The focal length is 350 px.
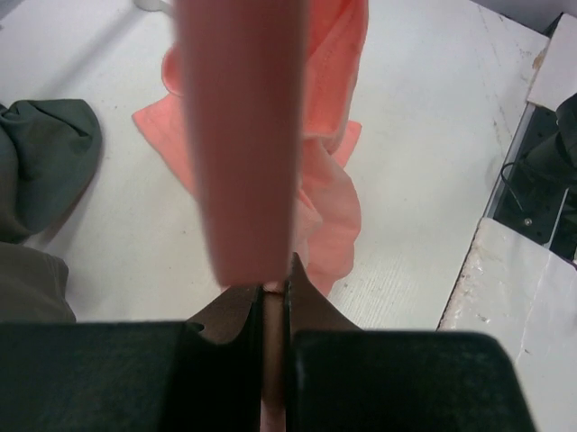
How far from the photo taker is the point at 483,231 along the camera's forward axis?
44.0cm

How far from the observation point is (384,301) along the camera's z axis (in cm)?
40.8

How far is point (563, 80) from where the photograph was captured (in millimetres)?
526

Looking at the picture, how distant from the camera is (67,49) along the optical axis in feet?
1.56

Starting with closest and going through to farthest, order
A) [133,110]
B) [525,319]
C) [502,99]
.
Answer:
[525,319] < [133,110] < [502,99]

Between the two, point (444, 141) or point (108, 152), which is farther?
point (444, 141)

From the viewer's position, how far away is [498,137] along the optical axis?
492 millimetres

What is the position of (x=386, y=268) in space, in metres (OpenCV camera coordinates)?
(0.110, 0.060, 0.420)

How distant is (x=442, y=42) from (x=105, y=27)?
498 millimetres

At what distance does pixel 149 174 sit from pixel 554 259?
20.44 inches

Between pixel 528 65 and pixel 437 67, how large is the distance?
15.0 cm

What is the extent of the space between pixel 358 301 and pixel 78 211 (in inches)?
13.54

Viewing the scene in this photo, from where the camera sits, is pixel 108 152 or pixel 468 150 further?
pixel 468 150

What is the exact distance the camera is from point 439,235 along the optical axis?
439 millimetres

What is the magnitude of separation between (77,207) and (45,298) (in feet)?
0.51

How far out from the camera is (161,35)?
0.50 metres

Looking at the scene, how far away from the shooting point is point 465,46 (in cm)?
53.9

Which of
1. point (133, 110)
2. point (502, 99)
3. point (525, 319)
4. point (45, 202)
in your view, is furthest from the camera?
point (502, 99)

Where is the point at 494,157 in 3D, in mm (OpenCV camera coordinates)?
(276, -84, 481)

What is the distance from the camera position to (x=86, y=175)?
1.357 feet

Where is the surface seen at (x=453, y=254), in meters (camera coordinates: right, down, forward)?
(0.197, 0.044, 0.432)

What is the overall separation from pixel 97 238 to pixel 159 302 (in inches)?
4.15

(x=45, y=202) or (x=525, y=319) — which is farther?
(x=525, y=319)
